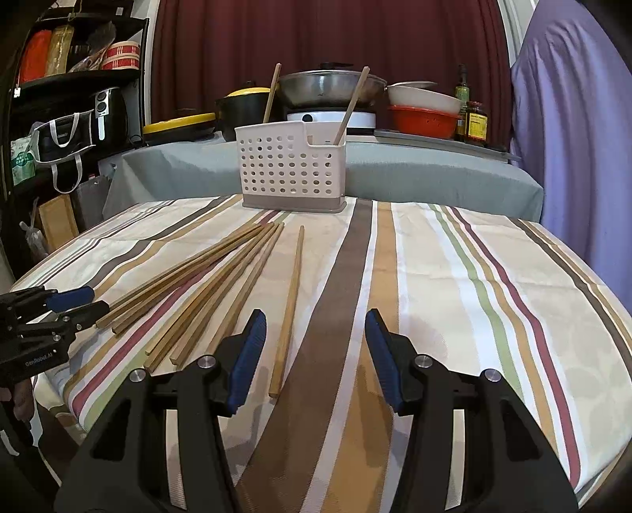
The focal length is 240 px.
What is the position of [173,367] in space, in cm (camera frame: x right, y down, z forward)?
(-9.5, 7.5, 13.0)

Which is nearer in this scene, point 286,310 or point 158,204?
point 286,310

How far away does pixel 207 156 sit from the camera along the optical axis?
0.593 m

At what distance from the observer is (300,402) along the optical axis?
0.116 m

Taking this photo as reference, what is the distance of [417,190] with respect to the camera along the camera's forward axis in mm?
482

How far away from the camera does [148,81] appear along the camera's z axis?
81.1cm

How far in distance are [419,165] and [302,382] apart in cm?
47.8

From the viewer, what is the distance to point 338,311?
0.181m

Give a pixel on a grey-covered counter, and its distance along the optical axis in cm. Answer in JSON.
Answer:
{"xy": [395, 174], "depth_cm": 47.9}

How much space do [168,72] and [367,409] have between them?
5.049ft

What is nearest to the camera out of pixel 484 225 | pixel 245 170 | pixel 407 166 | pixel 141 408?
pixel 141 408

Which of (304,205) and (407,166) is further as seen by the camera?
(407,166)

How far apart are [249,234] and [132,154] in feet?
2.481

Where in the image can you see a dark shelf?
[71, 86]

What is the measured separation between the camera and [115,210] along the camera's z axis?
705mm

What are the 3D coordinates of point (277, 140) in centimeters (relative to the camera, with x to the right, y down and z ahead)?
(-6.1, -18.0, 35.1)

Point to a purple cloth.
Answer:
[573,138]

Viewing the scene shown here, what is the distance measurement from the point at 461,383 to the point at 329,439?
7.1 cm

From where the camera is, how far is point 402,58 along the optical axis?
28.44 inches

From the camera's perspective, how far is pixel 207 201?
476mm
